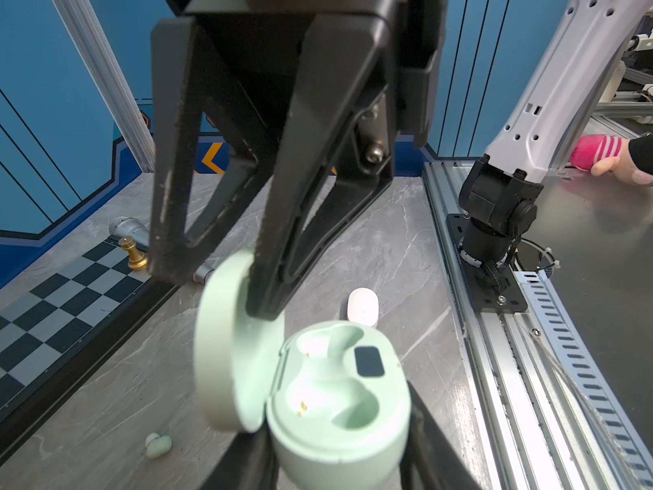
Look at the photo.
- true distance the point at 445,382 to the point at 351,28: 33.5 cm
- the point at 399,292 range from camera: 39.9 cm
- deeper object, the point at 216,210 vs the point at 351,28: the point at 216,210
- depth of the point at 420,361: 32.6 cm
